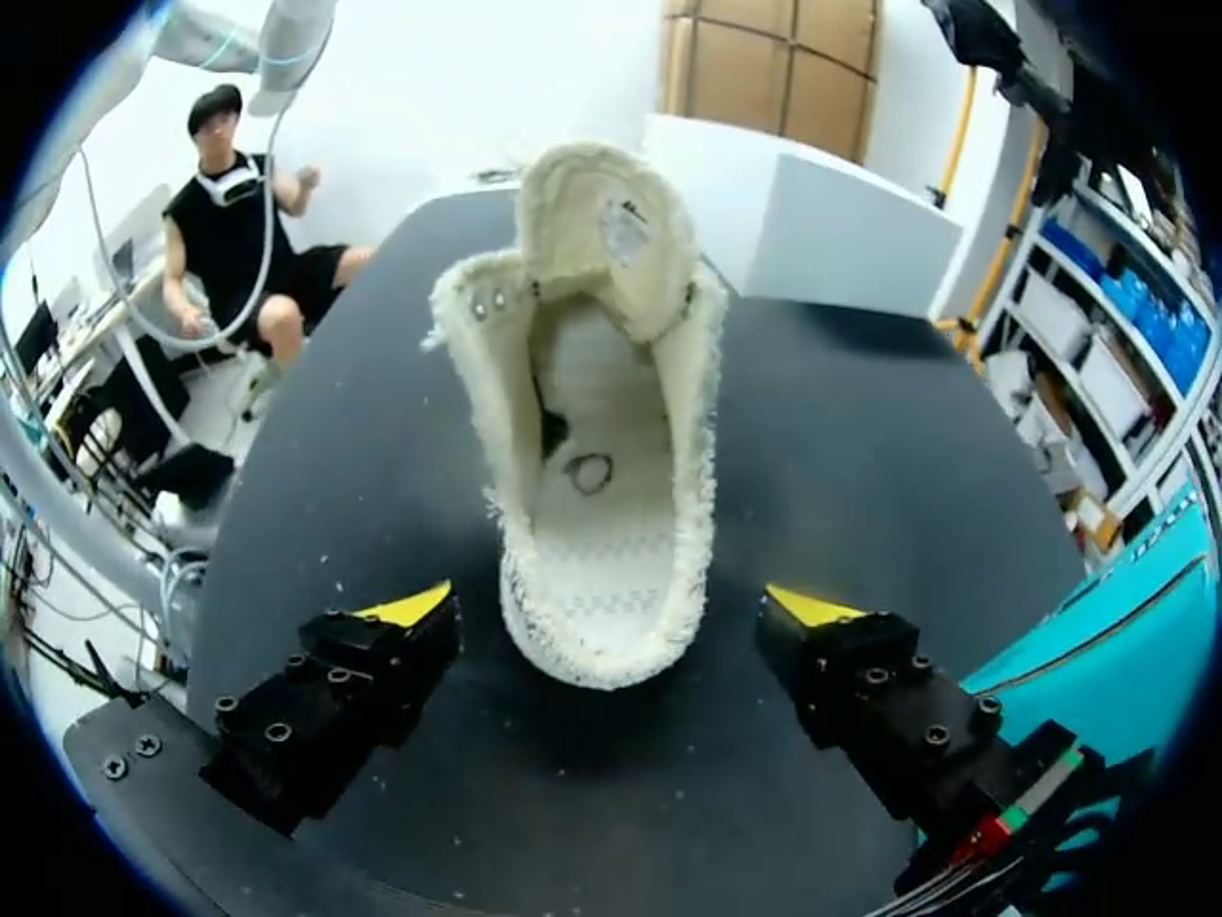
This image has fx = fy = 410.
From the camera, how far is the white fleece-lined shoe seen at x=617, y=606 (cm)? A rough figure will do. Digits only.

14

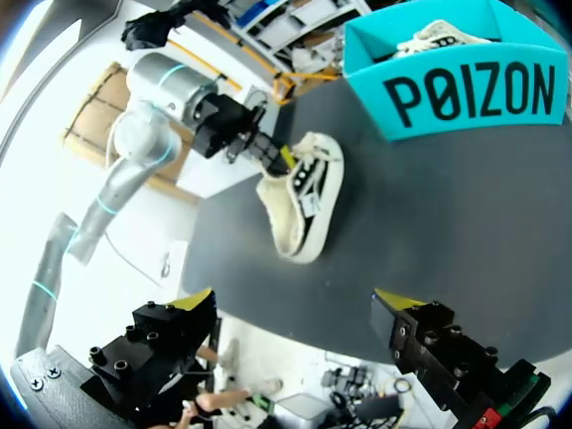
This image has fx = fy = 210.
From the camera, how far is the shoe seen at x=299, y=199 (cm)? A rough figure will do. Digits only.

32

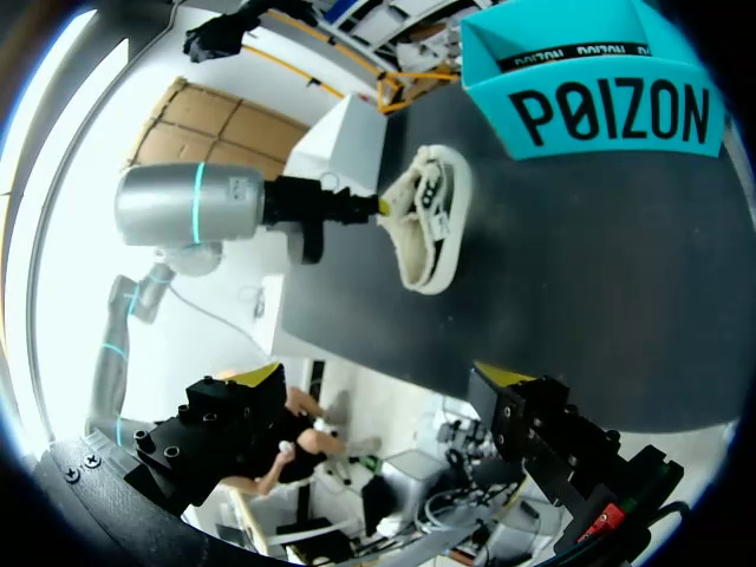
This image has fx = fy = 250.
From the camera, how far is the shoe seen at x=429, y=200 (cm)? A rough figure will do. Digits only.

33

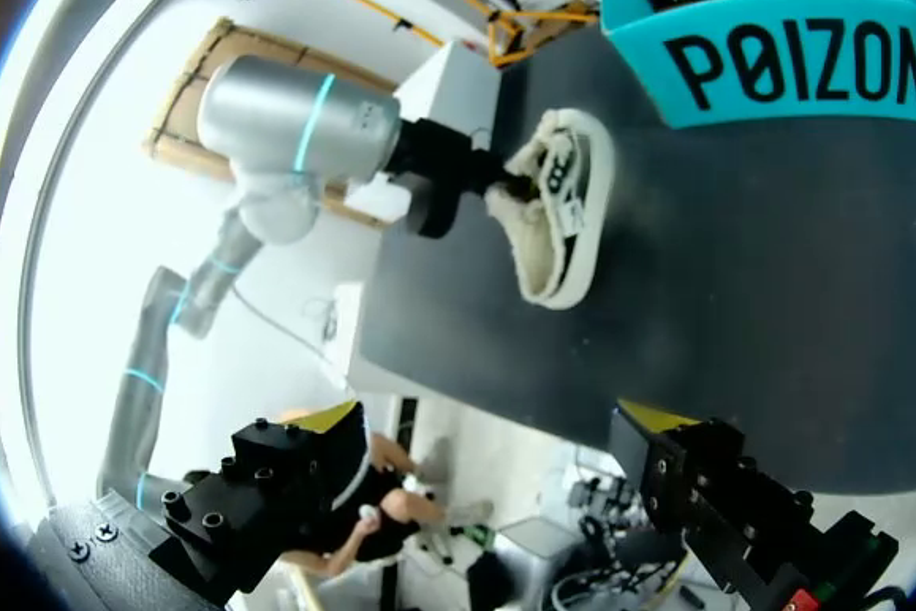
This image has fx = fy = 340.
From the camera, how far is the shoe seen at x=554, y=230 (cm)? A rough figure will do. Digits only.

33

